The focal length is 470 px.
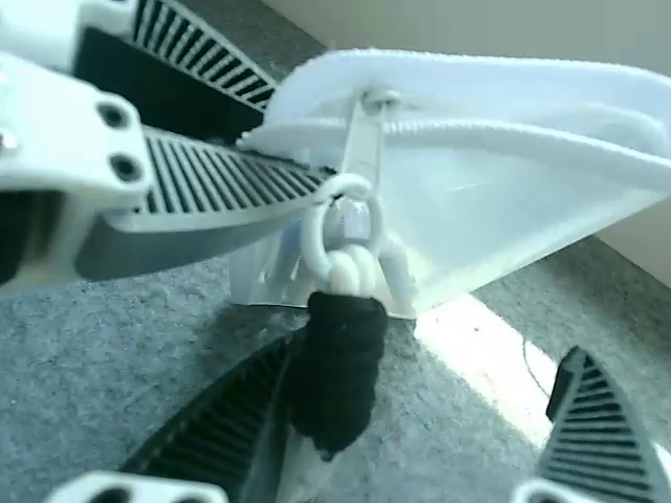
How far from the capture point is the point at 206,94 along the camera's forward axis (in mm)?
125

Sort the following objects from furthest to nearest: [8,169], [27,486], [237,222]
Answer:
[27,486] → [237,222] → [8,169]

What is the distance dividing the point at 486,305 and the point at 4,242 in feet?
1.04

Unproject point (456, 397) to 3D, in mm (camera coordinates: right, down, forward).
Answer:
(66, 87, 284)

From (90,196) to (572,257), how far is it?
1.389 ft

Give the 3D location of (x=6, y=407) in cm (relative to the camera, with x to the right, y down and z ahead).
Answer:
(-15.2, 6.9, 21.0)

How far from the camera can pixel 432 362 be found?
297 mm

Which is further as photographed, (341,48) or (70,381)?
(341,48)

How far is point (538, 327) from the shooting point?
0.35 meters

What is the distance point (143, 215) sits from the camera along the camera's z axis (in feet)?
0.26

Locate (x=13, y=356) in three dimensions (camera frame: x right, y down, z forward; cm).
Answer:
(-15.9, 5.0, 22.6)

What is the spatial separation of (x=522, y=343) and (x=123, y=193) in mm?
310

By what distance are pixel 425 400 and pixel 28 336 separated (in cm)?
21.2

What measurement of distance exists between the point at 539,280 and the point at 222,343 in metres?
0.26

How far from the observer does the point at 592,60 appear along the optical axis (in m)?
0.40

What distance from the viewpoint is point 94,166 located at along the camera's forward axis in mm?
73

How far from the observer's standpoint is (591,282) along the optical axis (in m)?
0.40

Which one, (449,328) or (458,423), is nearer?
(458,423)

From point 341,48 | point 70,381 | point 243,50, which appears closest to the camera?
point 70,381

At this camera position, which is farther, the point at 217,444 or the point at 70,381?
the point at 70,381

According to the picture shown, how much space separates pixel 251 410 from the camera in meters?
0.09

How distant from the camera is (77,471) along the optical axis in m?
0.20

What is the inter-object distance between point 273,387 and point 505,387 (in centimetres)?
23.7
